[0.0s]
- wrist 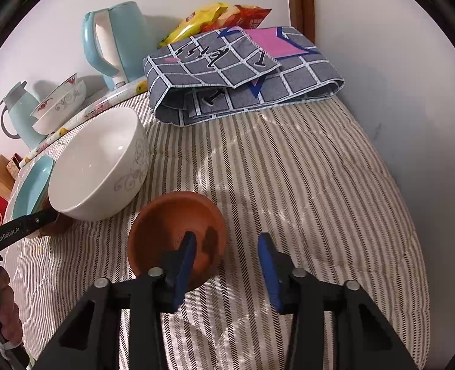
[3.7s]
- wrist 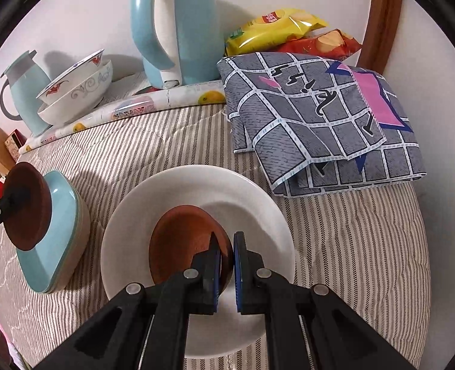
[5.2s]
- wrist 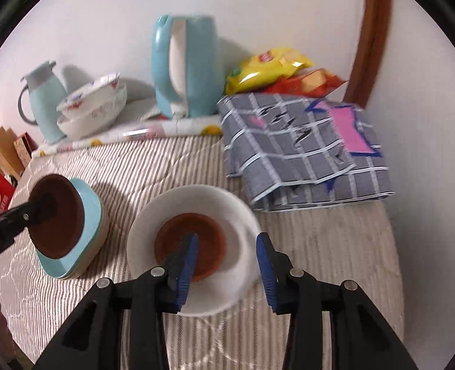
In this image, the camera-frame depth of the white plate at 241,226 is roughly 17 cm.
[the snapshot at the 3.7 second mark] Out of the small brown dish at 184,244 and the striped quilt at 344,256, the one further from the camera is the striped quilt.
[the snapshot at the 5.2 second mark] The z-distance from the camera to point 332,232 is 21 cm.
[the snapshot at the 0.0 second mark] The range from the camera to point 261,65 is 21 cm.
